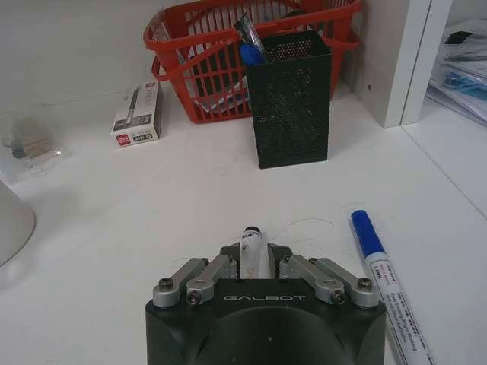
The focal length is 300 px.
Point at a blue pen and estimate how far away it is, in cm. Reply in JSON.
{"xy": [413, 350], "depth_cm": 16.5}
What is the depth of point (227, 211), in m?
0.278
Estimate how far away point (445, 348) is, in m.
0.174
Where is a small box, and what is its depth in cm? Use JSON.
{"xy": [138, 122], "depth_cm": 38.5}
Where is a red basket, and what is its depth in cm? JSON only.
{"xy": [193, 38], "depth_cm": 30.6}
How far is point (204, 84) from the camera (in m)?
0.351
